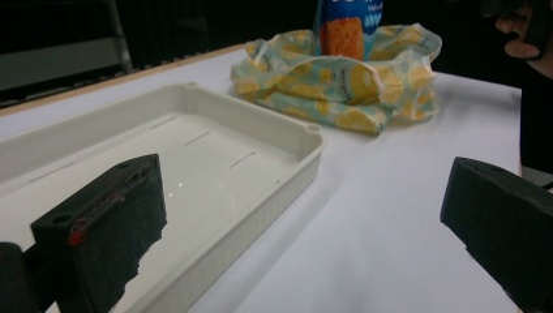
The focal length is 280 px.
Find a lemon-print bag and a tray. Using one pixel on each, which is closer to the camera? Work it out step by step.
Lemon-print bag: at (350, 94), depth: about 33.3 cm
Tray: at (239, 153), depth: about 27.9 cm
Comparison: 27.9 < 33.3
Closer to the camera: tray
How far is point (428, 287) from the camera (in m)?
0.174
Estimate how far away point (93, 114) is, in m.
0.267
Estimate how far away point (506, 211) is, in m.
0.068
